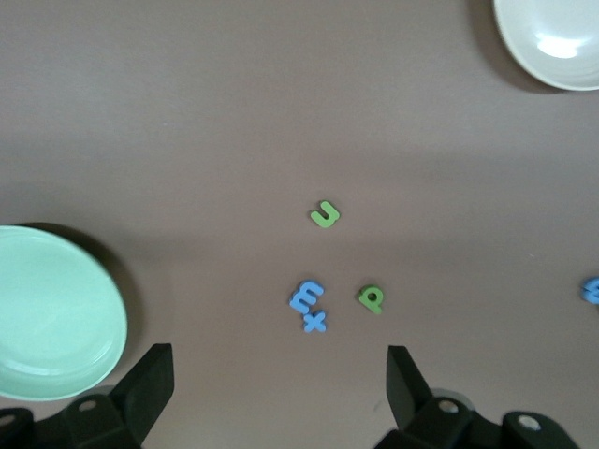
To be aimed dead at the cream-white plate @ (549, 35), I should move in my camera view up.
The distance separating the green plate @ (63, 317) from the fingertips is 337 mm.
Measured along the approach axis, the fingertips are short of the cream-white plate @ (549, 35) by 190 mm.
Measured sideways from the fingers, the position of the cream-white plate @ (549, 35) is 239 mm right.
